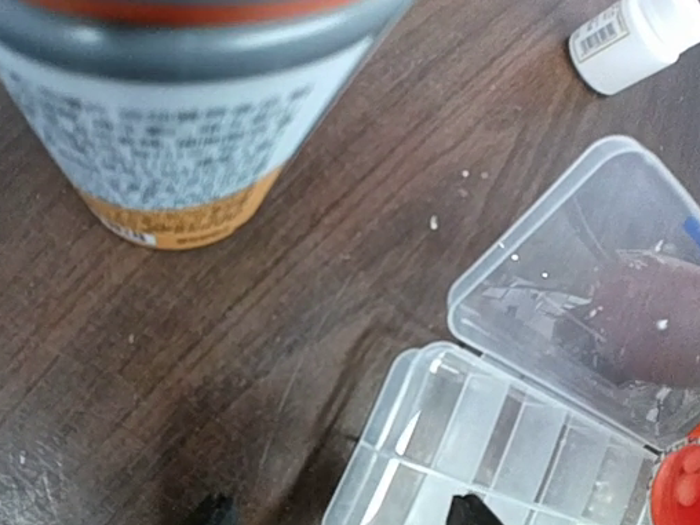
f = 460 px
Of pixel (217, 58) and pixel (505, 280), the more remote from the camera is pixel (505, 280).
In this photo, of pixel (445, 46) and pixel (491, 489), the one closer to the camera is pixel (491, 489).
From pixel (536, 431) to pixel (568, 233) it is 69 millimetres.
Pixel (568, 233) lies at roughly 99 millimetres from the camera.
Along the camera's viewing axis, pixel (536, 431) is 131 millimetres out.
